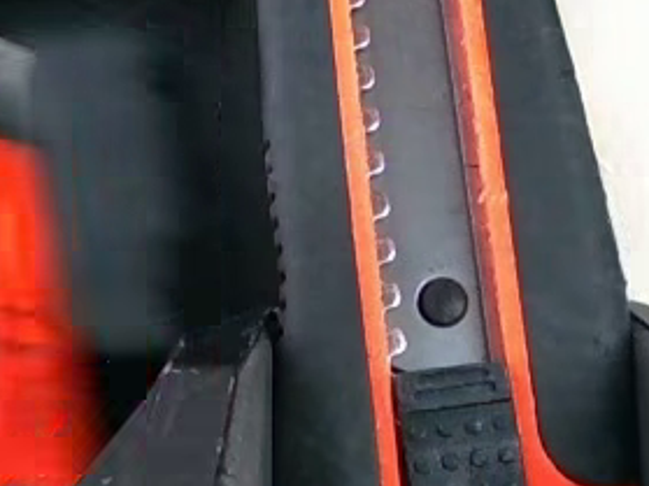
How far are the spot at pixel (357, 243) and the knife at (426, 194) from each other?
about 1.0 cm
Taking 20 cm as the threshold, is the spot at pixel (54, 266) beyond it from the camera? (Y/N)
N
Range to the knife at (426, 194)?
about 9.9 cm
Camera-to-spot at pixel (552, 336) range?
about 9.2 cm
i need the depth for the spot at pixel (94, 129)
about 12.7 cm
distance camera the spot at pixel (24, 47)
about 13.6 cm
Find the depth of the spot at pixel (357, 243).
about 9.6 cm
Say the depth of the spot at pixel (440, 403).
about 9.0 cm
